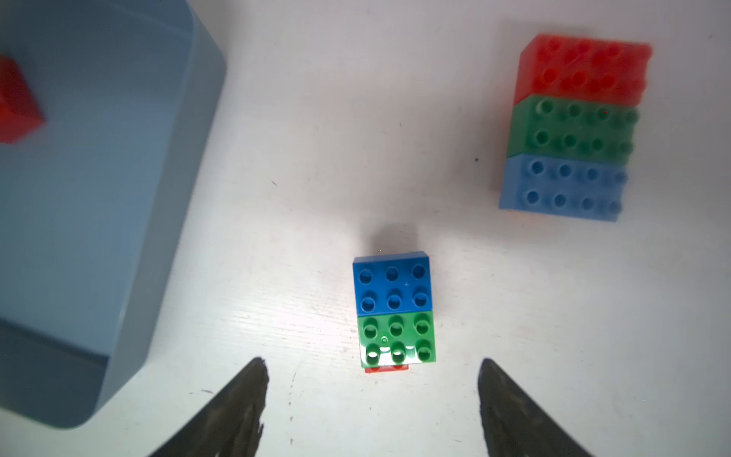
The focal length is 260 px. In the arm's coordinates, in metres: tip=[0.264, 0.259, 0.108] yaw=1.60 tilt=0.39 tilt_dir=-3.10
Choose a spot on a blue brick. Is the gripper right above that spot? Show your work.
Blue brick: pixel (392, 280)
Spot straight below the gripper: (369, 308)
Error right in the image ≈ 0.014 m
Error up in the image ≈ 0.016 m
Image right, in the arm's axes = (cos(yaw), sin(yaw)) = (cos(1.60), sin(1.60)) = (-0.029, 1.000)
Image up, in the arm's axes = (-sin(yaw), cos(yaw)) = (-1.000, -0.029)
Move = error right × image right + error up × image up = 0.014 × (-0.029, 1.000) + 0.016 × (-1.000, -0.029) = (-0.016, 0.014) m
Goal = tip + move = (0.264, 0.259) + (-0.016, 0.014) = (0.248, 0.273) m
Length of the move = √((-0.016)² + 0.014²) = 0.021 m
Lined up (within 0.02 m)? 0.021 ≥ 0.02, so no
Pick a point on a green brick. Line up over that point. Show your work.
Green brick: pixel (557, 127)
Spot straight below the gripper: (369, 308)
Error right in the image ≈ 0.109 m
Error up in the image ≈ 0.101 m
Image right, in the arm's axes = (cos(yaw), sin(yaw)) = (cos(1.60), sin(1.60)) = (-0.029, 1.000)
Image up, in the arm's axes = (-sin(yaw), cos(yaw)) = (-1.000, -0.029)
Move = error right × image right + error up × image up = 0.109 × (-0.029, 1.000) + 0.101 × (-1.000, -0.029) = (-0.104, 0.106) m
Goal = tip + move = (0.264, 0.259) + (-0.104, 0.106) = (0.160, 0.365) m
Length of the move = √((-0.104)² + 0.106²) = 0.148 m
Lined up before the move (within 0.02 m)? 0.148 ≥ 0.02, so no
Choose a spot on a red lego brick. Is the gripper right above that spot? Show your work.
Red lego brick: pixel (592, 70)
Spot straight below the gripper: (369, 308)
Error right in the image ≈ 0.128 m
Error up in the image ≈ 0.131 m
Image right, in the arm's axes = (cos(yaw), sin(yaw)) = (cos(1.60), sin(1.60)) = (-0.029, 1.000)
Image up, in the arm's axes = (-sin(yaw), cos(yaw)) = (-1.000, -0.029)
Move = error right × image right + error up × image up = 0.128 × (-0.029, 1.000) + 0.131 × (-1.000, -0.029) = (-0.135, 0.124) m
Goal = tip + move = (0.264, 0.259) + (-0.135, 0.124) = (0.129, 0.383) m
Length of the move = √((-0.135)² + 0.124²) = 0.183 m
Lined up (within 0.02 m)? 0.183 ≥ 0.02, so no
